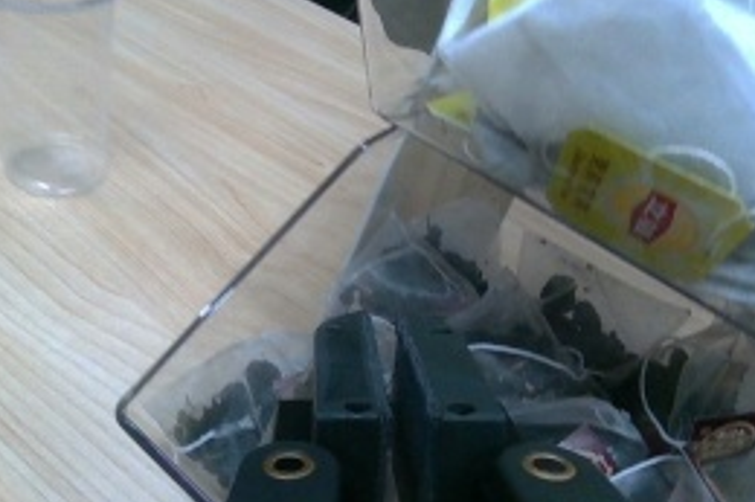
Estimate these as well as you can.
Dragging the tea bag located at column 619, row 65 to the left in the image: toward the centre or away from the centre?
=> Toward the centre.
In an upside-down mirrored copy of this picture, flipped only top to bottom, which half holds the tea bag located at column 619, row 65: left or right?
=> Right.
